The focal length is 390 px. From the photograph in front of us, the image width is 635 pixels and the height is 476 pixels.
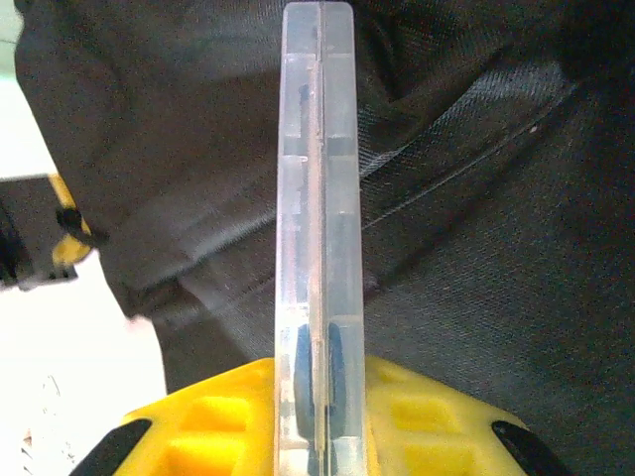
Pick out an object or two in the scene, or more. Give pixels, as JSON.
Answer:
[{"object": "clear flat plastic case", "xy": [317, 228]}, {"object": "bag", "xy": [476, 258]}]

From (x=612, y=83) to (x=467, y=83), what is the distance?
41 millimetres

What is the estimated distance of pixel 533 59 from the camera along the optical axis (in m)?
0.12

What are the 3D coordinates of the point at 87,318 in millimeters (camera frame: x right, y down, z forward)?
(-243, 86, 413)

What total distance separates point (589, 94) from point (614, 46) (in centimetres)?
1.3

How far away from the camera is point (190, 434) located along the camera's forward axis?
0.06 metres

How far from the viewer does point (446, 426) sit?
6.6 cm

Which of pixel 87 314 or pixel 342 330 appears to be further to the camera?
pixel 87 314

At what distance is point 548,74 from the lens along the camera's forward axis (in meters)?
0.12

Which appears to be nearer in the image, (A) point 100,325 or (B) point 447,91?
(B) point 447,91

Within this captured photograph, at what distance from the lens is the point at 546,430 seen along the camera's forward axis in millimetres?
138

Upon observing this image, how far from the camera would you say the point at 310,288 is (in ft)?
0.23

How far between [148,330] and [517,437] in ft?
1.09

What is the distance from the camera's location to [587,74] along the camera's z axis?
0.12m

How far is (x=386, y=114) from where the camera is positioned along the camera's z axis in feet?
0.45

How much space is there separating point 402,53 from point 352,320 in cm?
10.6

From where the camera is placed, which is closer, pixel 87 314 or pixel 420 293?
pixel 420 293

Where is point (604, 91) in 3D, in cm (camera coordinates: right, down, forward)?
(8.7, -4.4, 11.6)
